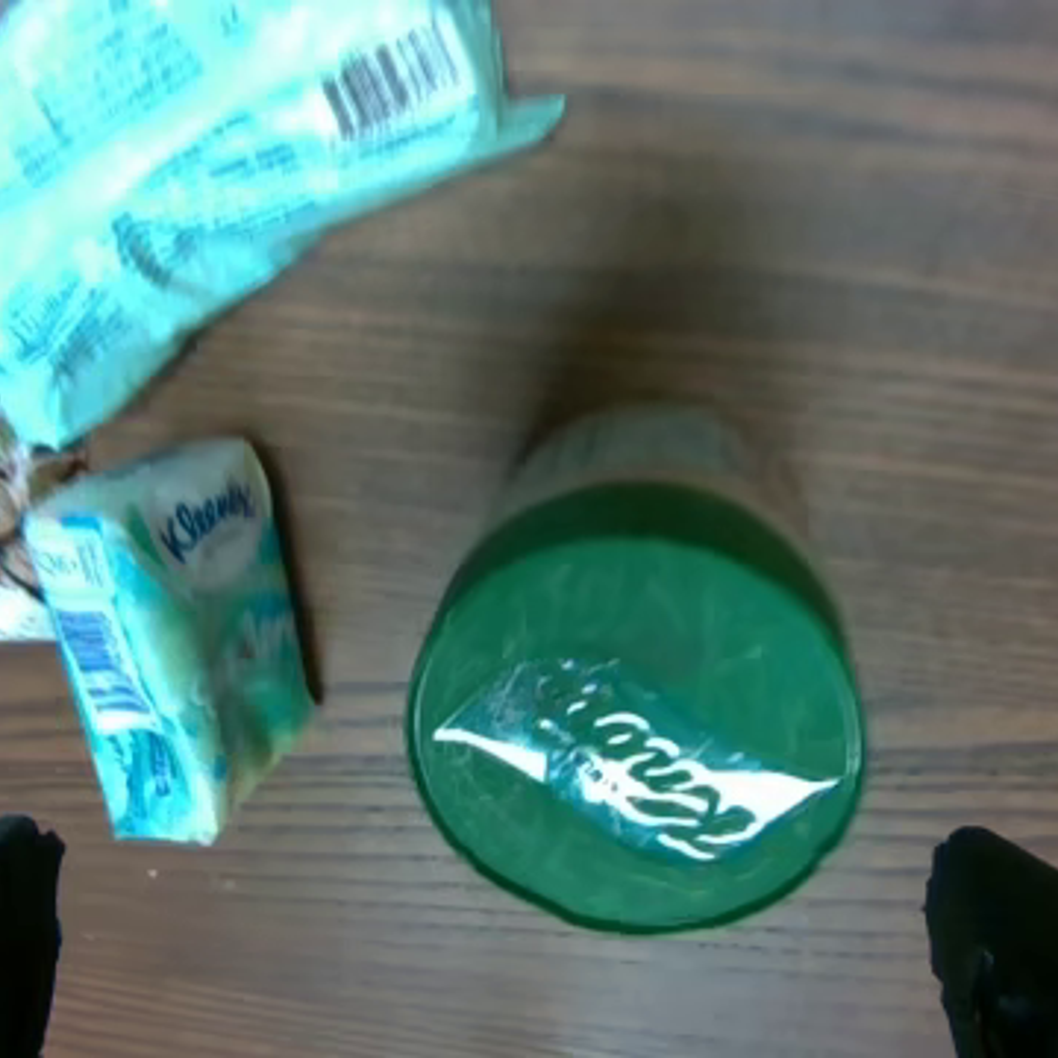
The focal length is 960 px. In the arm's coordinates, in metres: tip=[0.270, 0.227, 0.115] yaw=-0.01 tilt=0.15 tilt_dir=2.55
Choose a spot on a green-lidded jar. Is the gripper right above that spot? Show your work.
Green-lidded jar: at (639, 733)
Where the gripper would land: (551, 695)
Gap right in the picture ≈ 0.012 m
Gap up in the picture ≈ -0.004 m
Picture right, in the arm's axes = (cos(yaw), sin(yaw)) = (cos(-0.01), sin(-0.01)) = (1.000, -0.010)
Picture up, in the arm's axes = (-sin(yaw), cos(yaw)) = (0.010, 1.000)
Move = gap right × picture right + gap up × picture up = 0.012 × (1.000, -0.010) + (-0.004) × (0.010, 1.000) = (0.012, -0.004) m
Goal = tip + move = (0.270, 0.227) + (0.012, -0.004) = (0.282, 0.223) m
Distance to move = √(0.012² + (-0.004)²) = 0.013 m
Lined up (within 0.02 m)? 0.013 < 0.02, so yes
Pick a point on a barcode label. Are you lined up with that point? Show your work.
Barcode label: at (404, 74)
Where the gripper would land: (551, 695)
Gap right in the picture ≈ -0.035 m
Gap up in the picture ≈ 0.083 m
Picture right, in the arm's axes = (cos(yaw), sin(yaw)) = (cos(-0.01), sin(-0.01)) = (1.000, -0.010)
Picture up, in the arm's axes = (-sin(yaw), cos(yaw)) = (0.010, 1.000)
Move = gap right × picture right + gap up × picture up = -0.035 × (1.000, -0.010) + 0.083 × (0.010, 1.000) = (-0.034, 0.083) m
Goal = tip + move = (0.270, 0.227) + (-0.034, 0.083) = (0.236, 0.310) m
Distance to move = √((-0.034)² + 0.083²) = 0.090 m
Lined up (within 0.02 m)? 0.090 ≥ 0.02, so no
